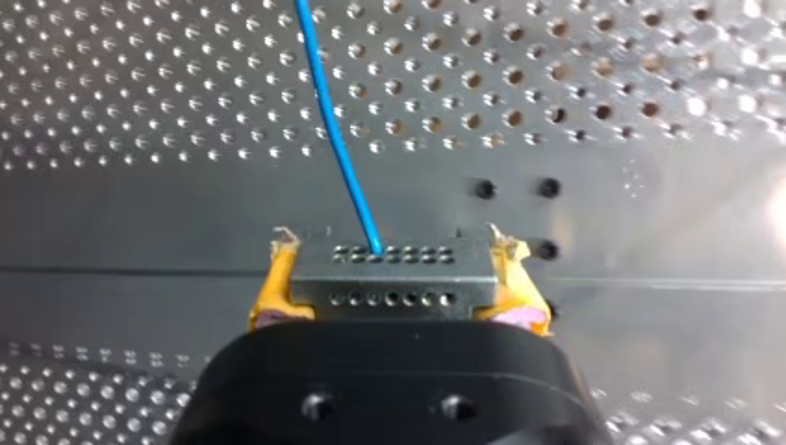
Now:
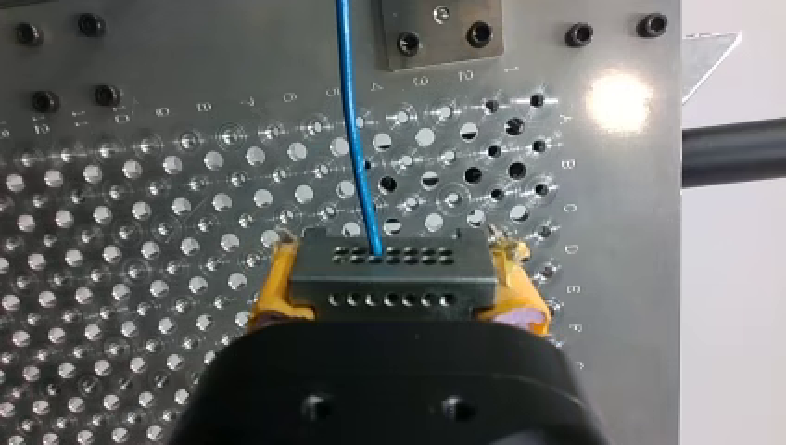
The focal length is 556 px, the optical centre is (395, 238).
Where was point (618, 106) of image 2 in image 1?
out of view
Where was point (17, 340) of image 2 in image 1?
out of view
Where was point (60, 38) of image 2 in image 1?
hidden
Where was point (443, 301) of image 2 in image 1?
moved
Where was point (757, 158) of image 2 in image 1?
out of view
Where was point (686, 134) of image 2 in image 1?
out of view
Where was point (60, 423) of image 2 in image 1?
out of view
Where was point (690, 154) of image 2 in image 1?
out of view
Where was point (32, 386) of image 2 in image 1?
out of view
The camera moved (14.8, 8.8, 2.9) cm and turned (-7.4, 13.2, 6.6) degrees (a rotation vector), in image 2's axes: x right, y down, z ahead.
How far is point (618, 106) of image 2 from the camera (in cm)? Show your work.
Same point in image 1: out of view, so can't triangulate
Depth by eye ≈ 26.8 cm
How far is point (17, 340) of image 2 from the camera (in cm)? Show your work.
Same point in image 1: out of view, so can't triangulate
Depth by eye ≈ 29.3 cm
